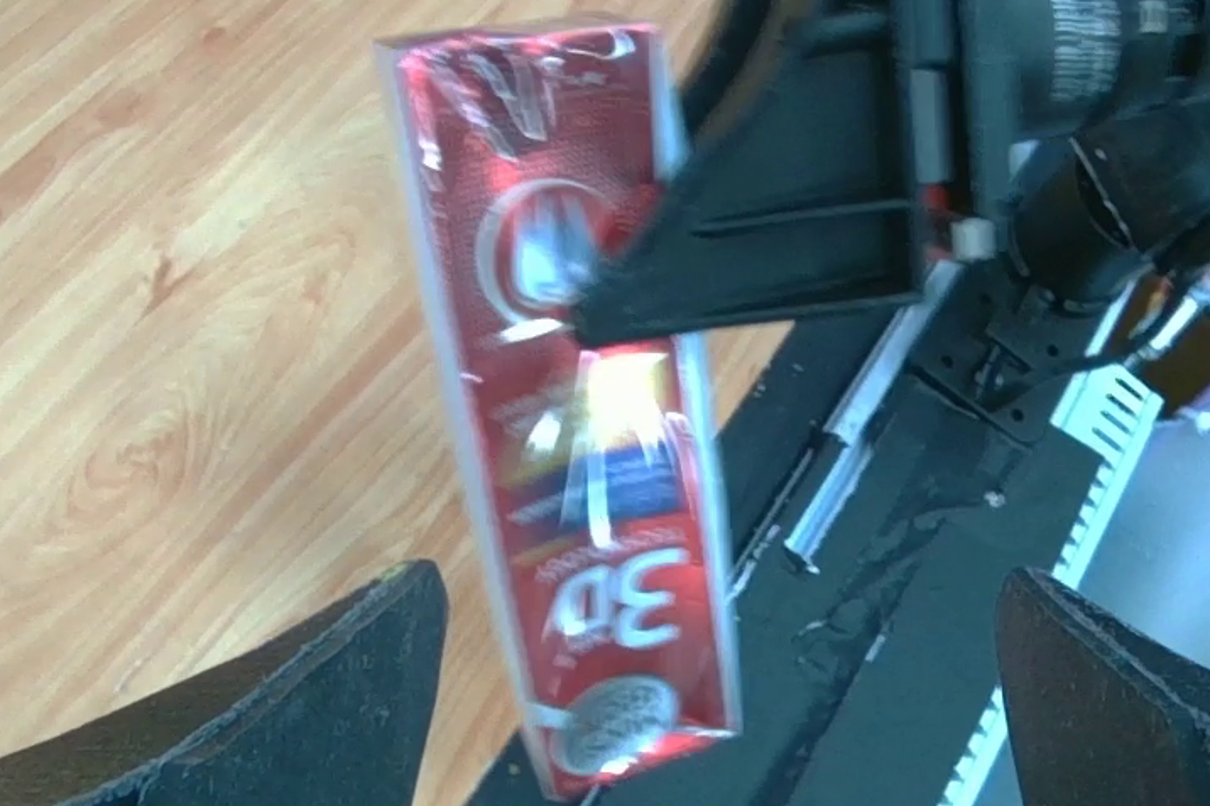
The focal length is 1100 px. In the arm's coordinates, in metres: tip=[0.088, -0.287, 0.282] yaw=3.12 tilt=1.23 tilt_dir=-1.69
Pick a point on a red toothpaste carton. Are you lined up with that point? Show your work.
Red toothpaste carton: at (533, 107)
Spot straight below the gripper: (561, 714)
Gap right in the picture ~ -0.026 m
Gap up in the picture ~ 0.120 m
Picture right, in the arm's axes = (cos(yaw), sin(yaw)) = (cos(3.12), sin(3.12)) = (-1.000, 0.022)
Picture up, in the arm's axes = (-sin(yaw), cos(yaw)) = (-0.022, -1.000)
Move = gap right * picture right + gap up * picture up = -0.026 * (-1.000, 0.022) + 0.120 * (-0.022, -1.000) = (0.023, -0.121) m
Target = tip + move = (0.088, -0.287) + (0.023, -0.121) = (0.111, -0.408) m
Length of the move = sqrt(0.023**2 + (-0.121)**2) = 0.123 m
Lined up (within 0.02 m)? 0.123 >= 0.02, so no
